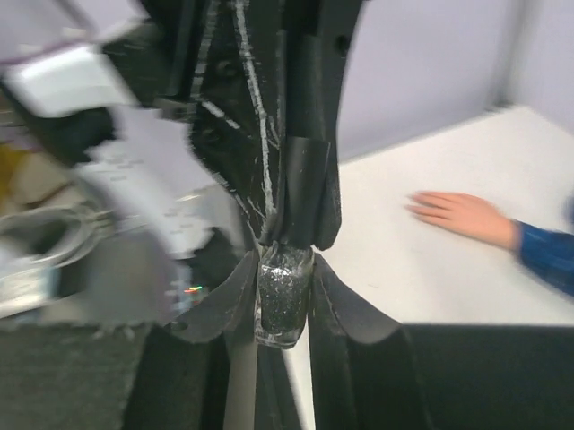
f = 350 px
Query: The spot at column 554, row 48 — depth (mm)? Number only.
Result: 708
Query: Let me know the depth of the spot at column 81, row 331. [mm] Number only.
Result: 35
Query: Could you check which is nearer to the camera, the spot at column 452, row 219 or the spot at column 554, row 58?
Result: spot at column 452, row 219
